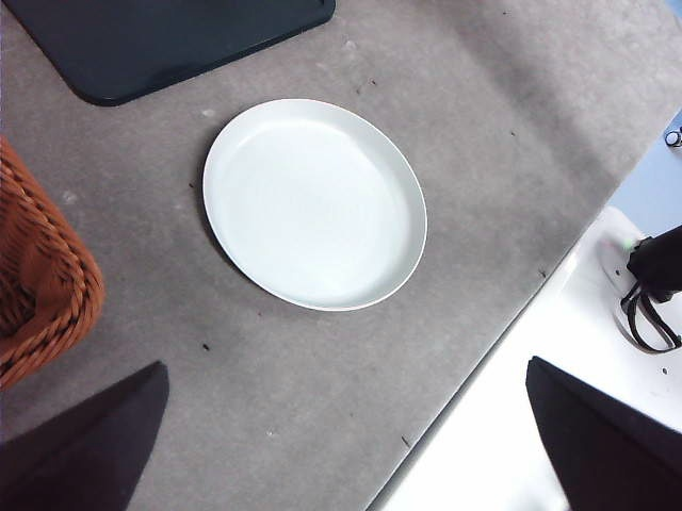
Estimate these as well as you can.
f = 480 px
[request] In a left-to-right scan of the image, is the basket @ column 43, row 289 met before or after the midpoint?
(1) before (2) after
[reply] 1
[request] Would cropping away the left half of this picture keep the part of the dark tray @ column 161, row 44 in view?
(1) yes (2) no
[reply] 2
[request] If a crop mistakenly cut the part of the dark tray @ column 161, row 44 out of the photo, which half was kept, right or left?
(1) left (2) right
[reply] 2
